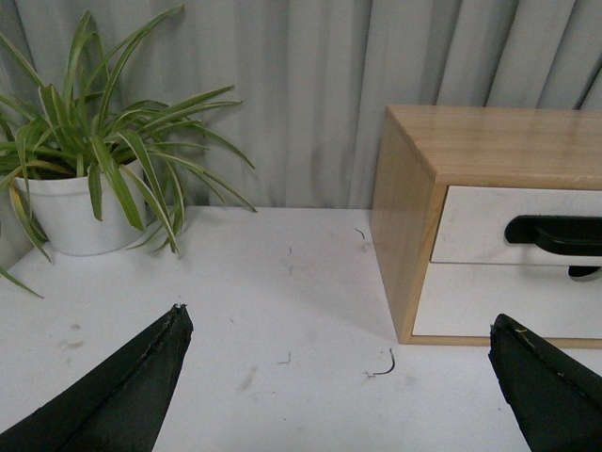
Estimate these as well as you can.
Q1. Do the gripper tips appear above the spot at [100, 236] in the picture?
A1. no

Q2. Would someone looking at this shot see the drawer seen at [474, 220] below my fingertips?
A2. no

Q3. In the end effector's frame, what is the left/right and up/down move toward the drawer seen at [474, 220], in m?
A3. right by 0.148 m; down by 0.091 m

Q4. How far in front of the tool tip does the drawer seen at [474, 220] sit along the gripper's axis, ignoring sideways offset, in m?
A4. 0.220 m

